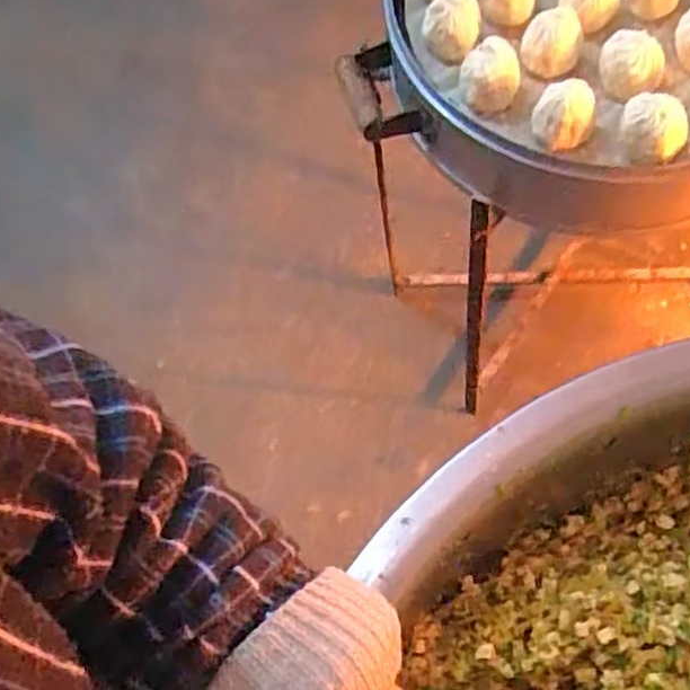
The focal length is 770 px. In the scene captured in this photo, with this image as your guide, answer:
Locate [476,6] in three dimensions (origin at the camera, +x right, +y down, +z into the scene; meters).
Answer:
(0.158, -0.377, 0.970)

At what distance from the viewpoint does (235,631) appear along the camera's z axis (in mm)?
292

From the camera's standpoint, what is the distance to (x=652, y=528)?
520mm

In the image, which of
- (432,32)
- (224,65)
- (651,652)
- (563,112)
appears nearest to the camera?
(651,652)

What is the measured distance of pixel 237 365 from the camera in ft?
4.887

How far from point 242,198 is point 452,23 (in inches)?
26.63

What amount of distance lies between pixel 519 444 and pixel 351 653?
0.203 meters

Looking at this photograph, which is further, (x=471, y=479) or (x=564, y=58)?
(x=564, y=58)

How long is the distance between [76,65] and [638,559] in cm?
153.7

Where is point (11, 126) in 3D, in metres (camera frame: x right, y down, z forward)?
(-0.612, -0.385, 1.655)

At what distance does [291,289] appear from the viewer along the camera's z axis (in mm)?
1534

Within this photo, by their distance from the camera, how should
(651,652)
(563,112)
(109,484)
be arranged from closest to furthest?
(109,484) → (651,652) → (563,112)

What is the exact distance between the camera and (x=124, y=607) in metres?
0.289

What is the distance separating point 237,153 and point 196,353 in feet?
1.259

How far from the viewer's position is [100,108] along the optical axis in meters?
1.625

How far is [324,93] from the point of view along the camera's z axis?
5.140 feet

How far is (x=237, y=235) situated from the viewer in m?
1.559

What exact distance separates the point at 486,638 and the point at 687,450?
20.1 cm

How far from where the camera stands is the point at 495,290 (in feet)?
4.943

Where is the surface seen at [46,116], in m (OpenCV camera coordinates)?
(-0.547, -0.405, 1.652)

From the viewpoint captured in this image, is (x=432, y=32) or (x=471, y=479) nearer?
(x=471, y=479)

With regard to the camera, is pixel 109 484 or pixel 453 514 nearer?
pixel 109 484

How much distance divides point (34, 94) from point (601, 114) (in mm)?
1169
